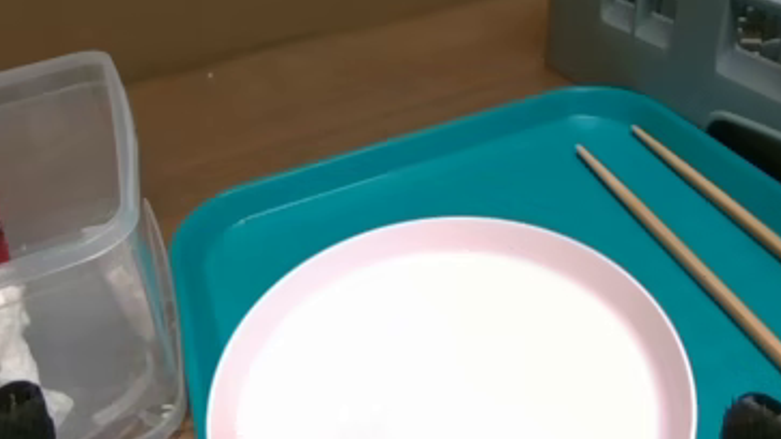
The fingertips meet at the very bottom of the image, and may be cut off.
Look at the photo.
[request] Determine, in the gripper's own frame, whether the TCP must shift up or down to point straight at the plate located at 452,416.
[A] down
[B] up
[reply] A
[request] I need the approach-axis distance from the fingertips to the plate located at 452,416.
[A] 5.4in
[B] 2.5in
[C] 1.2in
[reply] A
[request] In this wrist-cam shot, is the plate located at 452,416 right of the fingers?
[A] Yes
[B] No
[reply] A
